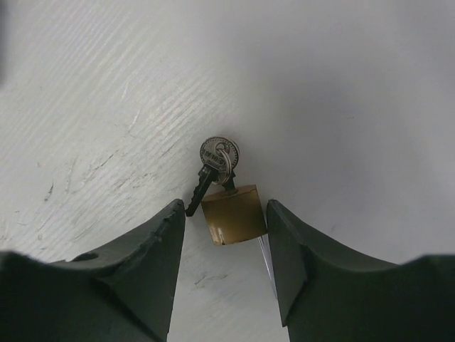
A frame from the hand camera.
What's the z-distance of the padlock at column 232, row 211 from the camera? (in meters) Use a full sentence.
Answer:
The padlock at column 232, row 211 sits 0.140 m from the camera.
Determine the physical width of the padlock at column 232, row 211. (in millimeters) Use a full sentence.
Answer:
The estimated width of the padlock at column 232, row 211 is 29 mm.
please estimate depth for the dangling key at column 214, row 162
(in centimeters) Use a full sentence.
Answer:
From the lens, the dangling key at column 214, row 162 is about 13.9 cm away.
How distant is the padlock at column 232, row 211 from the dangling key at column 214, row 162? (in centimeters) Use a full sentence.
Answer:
The 3D distance between the dangling key at column 214, row 162 and the padlock at column 232, row 211 comes to 2.7 cm.
